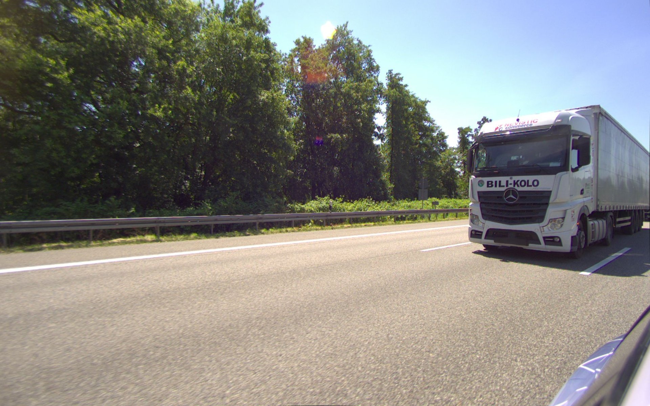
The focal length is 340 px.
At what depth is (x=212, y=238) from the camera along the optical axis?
12.1 m

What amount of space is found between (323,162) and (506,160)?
1895 centimetres

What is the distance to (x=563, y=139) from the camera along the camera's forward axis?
955 centimetres

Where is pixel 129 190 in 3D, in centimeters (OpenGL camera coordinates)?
(-897, 41, -1573)

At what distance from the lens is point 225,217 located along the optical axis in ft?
43.9

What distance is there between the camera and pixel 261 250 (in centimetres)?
938

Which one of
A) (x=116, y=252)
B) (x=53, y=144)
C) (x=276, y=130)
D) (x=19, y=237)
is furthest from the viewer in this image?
(x=276, y=130)

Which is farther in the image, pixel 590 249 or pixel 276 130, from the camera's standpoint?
pixel 276 130

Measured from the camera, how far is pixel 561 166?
317 inches

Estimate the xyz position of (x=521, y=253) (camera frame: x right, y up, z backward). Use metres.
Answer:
(5.39, -1.40, -9.02)

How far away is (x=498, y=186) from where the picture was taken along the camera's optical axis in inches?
359

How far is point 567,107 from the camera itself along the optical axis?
33.7ft

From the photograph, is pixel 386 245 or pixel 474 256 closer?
pixel 474 256

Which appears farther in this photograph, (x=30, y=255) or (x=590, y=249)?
(x=590, y=249)

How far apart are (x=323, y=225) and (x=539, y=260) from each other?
10.6 metres

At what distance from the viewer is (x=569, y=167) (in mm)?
7933

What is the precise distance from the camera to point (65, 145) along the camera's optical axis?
1291cm

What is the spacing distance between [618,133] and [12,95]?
2089 centimetres

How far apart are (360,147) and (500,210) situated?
22.3 metres

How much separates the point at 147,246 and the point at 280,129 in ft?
49.0

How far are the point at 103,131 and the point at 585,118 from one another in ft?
54.2

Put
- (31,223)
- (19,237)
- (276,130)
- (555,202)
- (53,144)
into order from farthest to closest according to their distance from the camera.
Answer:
(276,130) > (53,144) > (19,237) > (31,223) > (555,202)

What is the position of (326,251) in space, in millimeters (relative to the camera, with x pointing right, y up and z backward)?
(170, -1374, -9070)
